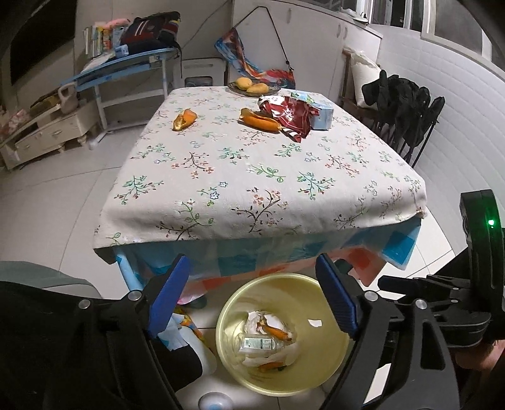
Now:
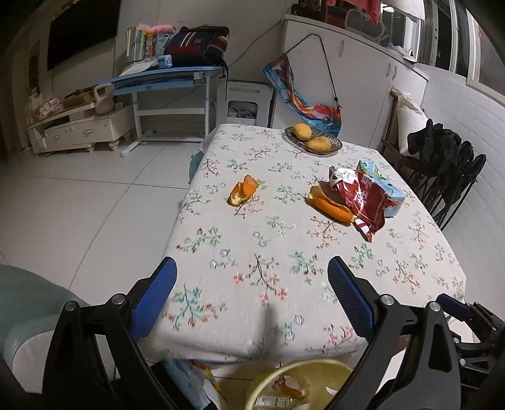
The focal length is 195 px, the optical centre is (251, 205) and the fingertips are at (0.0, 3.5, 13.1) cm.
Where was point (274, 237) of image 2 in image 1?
[206, 142]
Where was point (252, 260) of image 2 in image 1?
[188, 155]
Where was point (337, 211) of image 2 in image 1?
[264, 122]
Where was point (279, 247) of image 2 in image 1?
[210, 146]
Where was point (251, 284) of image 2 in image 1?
[184, 168]
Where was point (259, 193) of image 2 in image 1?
[199, 122]
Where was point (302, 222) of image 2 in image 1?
[233, 132]
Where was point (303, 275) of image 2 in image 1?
[229, 159]
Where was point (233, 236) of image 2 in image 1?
[174, 145]
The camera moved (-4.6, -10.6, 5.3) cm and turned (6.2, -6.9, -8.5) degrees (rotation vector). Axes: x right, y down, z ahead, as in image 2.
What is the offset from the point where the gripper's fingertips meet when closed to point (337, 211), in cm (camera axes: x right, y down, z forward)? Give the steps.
Match in image 1: (264, 122)
Lens distortion: too large to triangulate
Depth ≈ 25.8 cm
Right of the camera ≈ 12.2 cm
Down from the camera ≈ 0.9 cm
From the fingertips = (right, down, depth) - fingertips = (12.2, 0.9, 25.8) - (0.0, 3.5, 13.1) = (12.2, -2.6, 12.7) cm
Between the fingers? no
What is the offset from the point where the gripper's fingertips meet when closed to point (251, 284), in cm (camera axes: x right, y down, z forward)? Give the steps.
Match in image 1: (184, 168)
Lens distortion: too large to triangulate
Depth ≈ 17.6 cm
Right of the camera ≈ 0.0 cm
Down from the camera ≈ 7.7 cm
From the fingertips = (right, down, depth) - fingertips = (0.0, 7.7, 17.6) - (0.0, 3.5, 13.1) = (0.0, 4.2, 4.5) cm
Between the fingers? no
